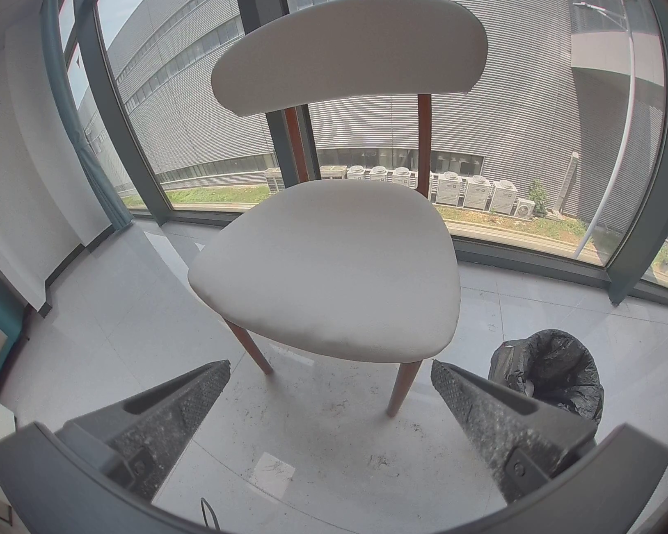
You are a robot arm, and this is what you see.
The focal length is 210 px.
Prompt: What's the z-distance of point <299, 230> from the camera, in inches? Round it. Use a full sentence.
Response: The camera sees point <299, 230> at a depth of 12 in.

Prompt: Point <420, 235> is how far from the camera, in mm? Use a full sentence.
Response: From the lens, point <420, 235> is about 283 mm away.

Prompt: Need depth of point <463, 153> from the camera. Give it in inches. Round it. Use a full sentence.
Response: In camera coordinates, point <463, 153> has a depth of 23 in.

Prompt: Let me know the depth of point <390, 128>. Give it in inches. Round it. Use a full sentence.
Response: From the lens, point <390, 128> is about 25 in away.

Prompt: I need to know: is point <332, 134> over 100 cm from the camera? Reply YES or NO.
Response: NO

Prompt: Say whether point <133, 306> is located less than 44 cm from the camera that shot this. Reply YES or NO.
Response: NO

